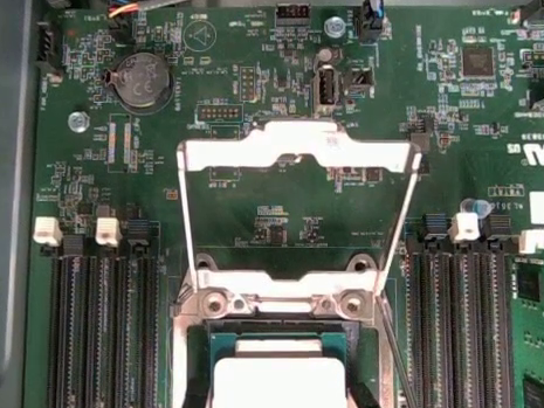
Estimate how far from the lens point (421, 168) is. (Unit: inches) It's 6.7 inches away.
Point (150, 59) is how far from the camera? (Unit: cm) 15.9 centimeters, roughly.
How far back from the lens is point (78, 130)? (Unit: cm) 16.3 centimeters from the camera.
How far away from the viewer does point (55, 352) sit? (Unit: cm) Roughly 15.6 centimeters from the viewpoint.
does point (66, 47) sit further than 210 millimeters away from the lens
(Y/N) N
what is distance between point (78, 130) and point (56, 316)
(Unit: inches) It comes to 2.6 inches.
